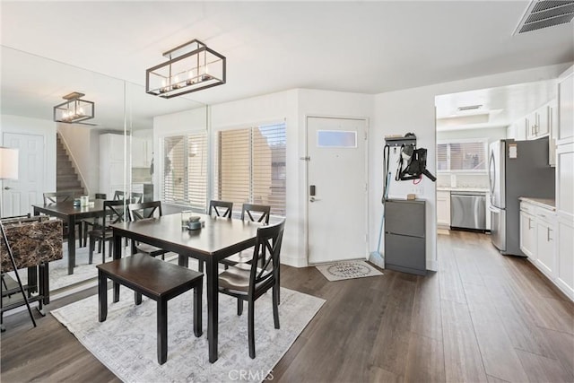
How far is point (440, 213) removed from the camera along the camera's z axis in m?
5.93

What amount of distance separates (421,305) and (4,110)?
4.67 metres

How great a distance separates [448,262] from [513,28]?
303 centimetres

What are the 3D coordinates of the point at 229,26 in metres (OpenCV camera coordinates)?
(-0.48, -1.38, 2.07)

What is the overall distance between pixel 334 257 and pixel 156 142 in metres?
3.68

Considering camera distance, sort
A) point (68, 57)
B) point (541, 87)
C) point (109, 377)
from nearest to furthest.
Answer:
point (109, 377), point (68, 57), point (541, 87)

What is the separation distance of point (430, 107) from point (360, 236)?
83.0 inches

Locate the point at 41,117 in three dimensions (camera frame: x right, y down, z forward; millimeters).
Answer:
(-2853, -866, 2881)

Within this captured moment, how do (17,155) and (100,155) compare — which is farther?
(100,155)

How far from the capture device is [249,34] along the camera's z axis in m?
2.19

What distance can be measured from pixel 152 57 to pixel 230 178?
2.11 metres

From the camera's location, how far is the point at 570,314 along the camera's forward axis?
236 cm

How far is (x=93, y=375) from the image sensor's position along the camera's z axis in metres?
1.64

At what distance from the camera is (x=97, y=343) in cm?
193

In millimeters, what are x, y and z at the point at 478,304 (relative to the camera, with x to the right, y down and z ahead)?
(1984, 1171, 2566)

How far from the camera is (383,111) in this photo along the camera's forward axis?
12.5 ft

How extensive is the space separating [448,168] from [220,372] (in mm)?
6723

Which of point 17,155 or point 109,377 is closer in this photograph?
point 109,377

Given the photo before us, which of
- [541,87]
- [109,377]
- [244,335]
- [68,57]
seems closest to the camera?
[109,377]

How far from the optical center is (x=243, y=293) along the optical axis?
1.86m

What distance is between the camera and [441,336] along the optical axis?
206cm

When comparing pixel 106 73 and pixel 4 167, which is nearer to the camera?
pixel 4 167

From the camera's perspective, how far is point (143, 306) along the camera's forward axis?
2.48 metres
